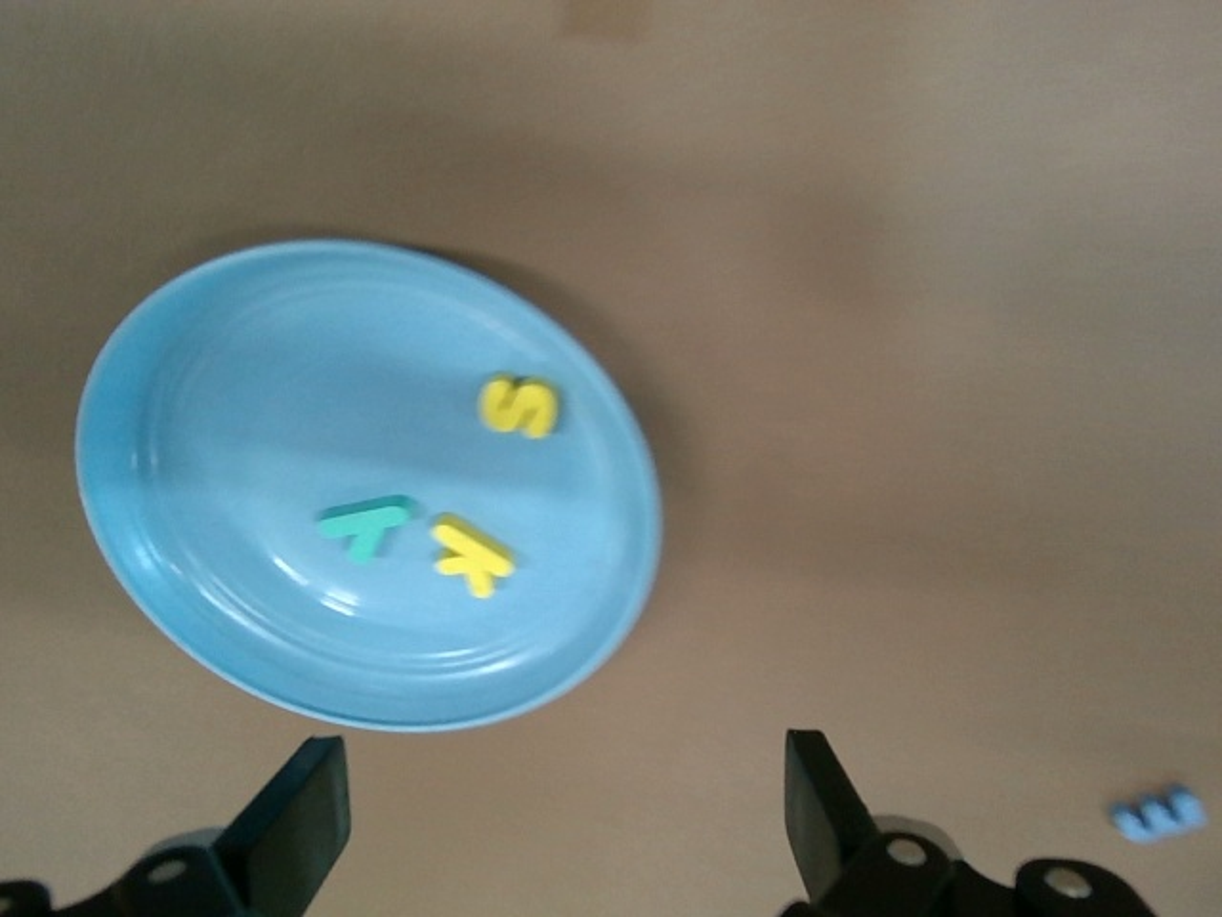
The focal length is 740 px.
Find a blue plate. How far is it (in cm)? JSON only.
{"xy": [371, 488], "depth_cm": 27.4}
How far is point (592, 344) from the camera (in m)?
0.254
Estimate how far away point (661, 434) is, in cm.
27.1
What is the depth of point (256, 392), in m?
0.255
